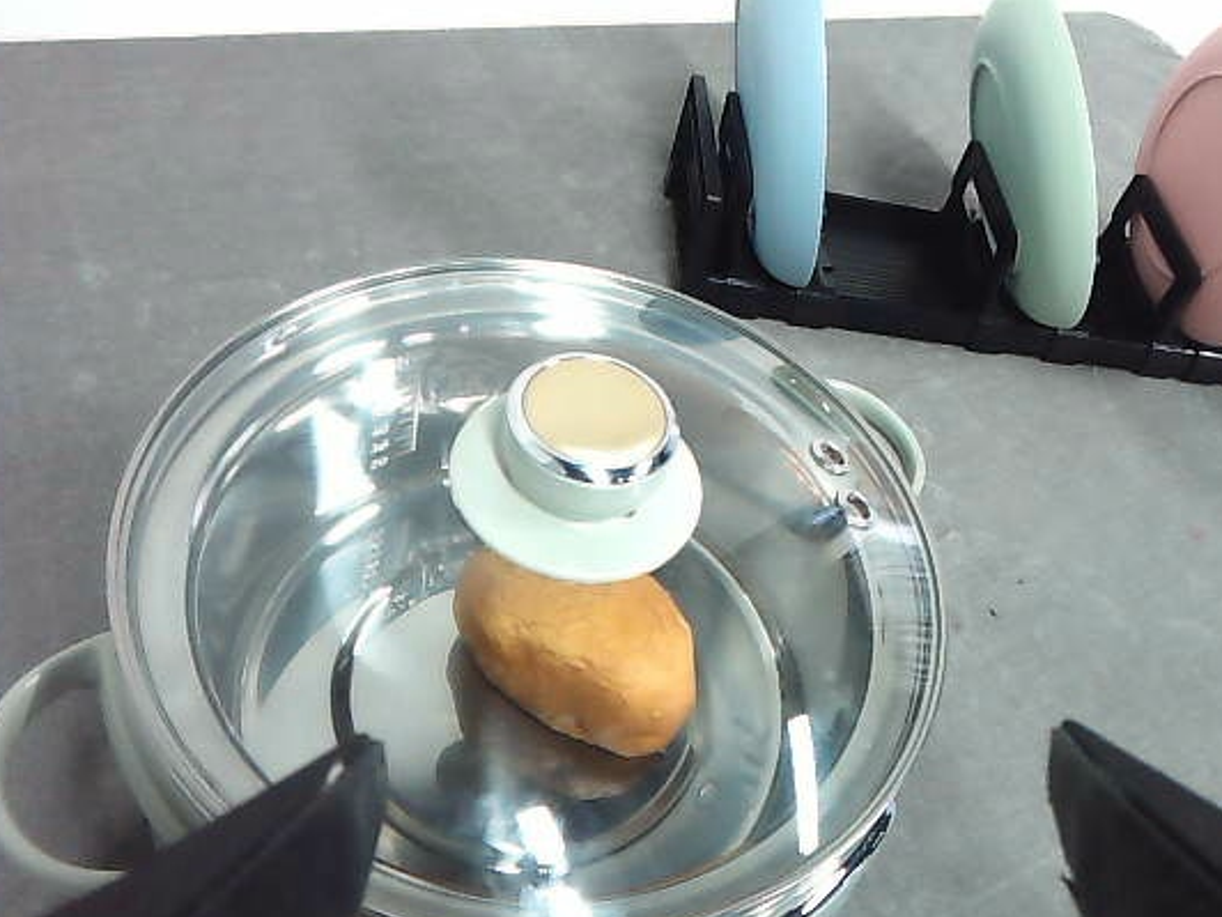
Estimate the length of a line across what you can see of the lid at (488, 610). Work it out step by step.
Real span ≈ 23.6 cm
Endpoints: (111, 610), (938, 610)
Span in the image = 938 - 111 = 827 px
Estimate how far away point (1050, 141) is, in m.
0.54
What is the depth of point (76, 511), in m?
0.44
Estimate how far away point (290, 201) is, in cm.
58.5
